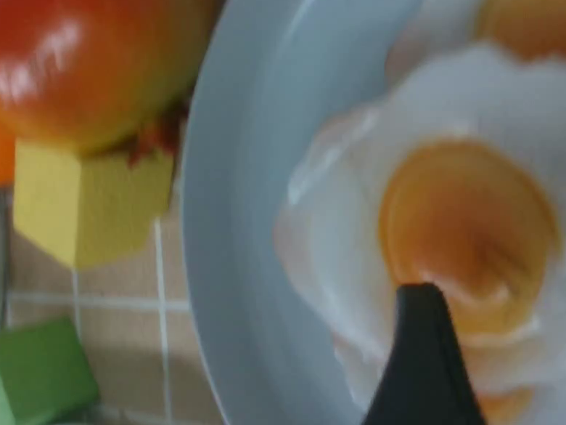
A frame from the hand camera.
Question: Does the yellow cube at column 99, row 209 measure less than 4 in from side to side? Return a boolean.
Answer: true

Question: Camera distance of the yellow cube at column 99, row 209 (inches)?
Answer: 8.0 in

